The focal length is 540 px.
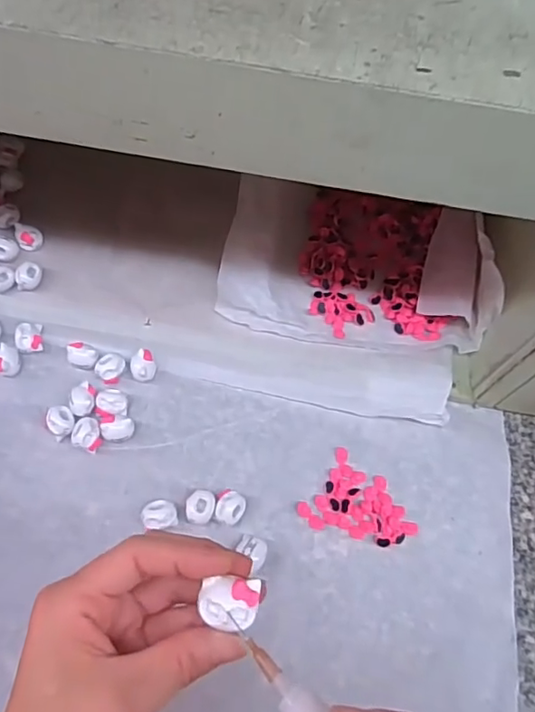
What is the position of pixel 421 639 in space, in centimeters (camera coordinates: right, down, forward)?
(10.8, 20.2, 40.6)

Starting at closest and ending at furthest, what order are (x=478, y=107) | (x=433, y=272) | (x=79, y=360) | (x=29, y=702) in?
(x=29, y=702)
(x=478, y=107)
(x=79, y=360)
(x=433, y=272)

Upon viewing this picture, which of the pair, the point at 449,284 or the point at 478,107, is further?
the point at 449,284

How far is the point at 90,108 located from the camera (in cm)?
25.3

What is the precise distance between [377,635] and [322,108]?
0.354 metres

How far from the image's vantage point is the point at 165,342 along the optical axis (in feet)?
1.537

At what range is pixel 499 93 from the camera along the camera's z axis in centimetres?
23.6

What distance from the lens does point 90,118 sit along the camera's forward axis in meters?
0.259

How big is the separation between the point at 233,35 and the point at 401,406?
1.045ft

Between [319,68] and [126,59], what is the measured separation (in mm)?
83

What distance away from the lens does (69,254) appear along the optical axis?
49.5 centimetres

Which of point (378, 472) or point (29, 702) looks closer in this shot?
point (29, 702)

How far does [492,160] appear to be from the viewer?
0.260 m

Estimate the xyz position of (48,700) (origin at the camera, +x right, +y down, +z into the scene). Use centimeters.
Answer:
(-8.2, 12.9, 20.2)

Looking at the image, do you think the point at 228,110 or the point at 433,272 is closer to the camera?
the point at 228,110

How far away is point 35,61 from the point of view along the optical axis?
0.763ft

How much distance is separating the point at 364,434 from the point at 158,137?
0.301m

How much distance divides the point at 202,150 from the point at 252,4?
0.067 m

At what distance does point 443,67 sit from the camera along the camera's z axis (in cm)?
23.8

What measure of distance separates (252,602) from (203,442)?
0.720 ft

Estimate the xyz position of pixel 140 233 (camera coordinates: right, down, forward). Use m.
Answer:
(-0.124, -0.119, 0.516)

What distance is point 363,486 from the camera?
445mm

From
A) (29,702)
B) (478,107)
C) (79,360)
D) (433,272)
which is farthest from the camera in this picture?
(433,272)
